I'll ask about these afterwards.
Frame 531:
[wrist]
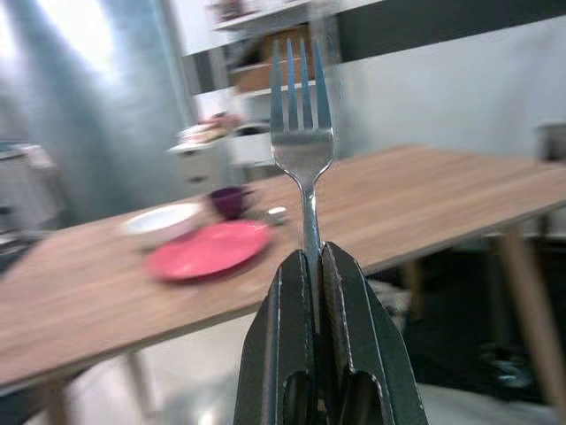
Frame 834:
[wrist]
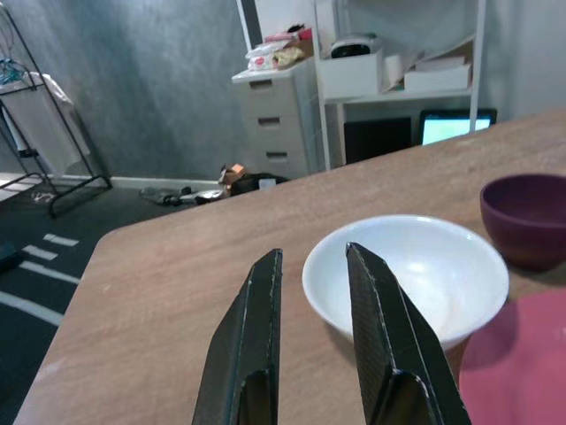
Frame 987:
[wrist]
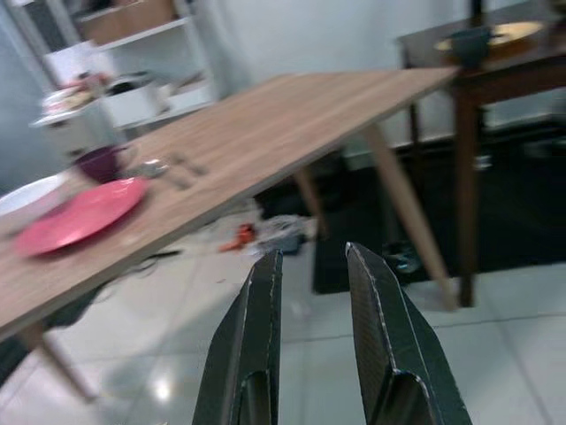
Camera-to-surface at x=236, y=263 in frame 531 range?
Approx. 0.548 metres.

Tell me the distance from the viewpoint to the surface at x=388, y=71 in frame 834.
Approx. 1.284 metres.

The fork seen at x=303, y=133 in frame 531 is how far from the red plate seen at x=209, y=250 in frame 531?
Approx. 0.512 metres.

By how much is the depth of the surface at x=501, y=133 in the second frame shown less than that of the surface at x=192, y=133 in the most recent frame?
0.313 metres.

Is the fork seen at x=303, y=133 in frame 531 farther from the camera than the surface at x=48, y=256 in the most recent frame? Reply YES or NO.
NO.

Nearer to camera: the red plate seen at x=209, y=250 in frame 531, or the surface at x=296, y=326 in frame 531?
The surface at x=296, y=326 in frame 531.

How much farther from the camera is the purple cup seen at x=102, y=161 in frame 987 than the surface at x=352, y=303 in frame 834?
0.608 metres.

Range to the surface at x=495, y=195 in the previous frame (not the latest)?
Approx. 0.339 metres.

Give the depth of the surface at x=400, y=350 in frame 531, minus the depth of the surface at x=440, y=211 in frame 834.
-0.364 metres.

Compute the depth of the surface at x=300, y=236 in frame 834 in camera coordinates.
Approx. 0.455 metres.

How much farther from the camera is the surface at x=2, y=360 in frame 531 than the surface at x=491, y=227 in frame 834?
0.138 metres.

